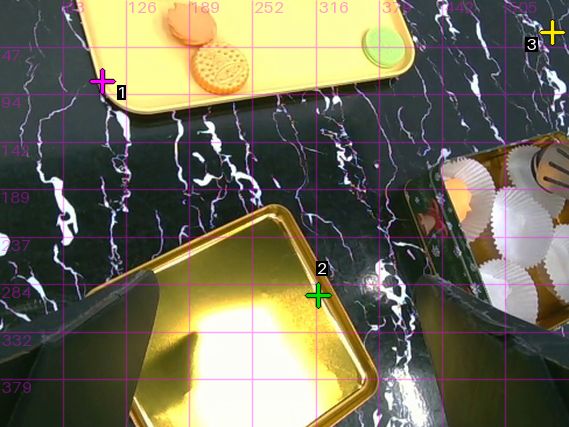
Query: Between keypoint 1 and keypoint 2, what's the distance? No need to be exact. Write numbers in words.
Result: two hundred forty-three millimetres
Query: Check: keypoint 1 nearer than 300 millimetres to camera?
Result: no
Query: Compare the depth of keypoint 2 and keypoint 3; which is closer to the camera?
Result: keypoint 2
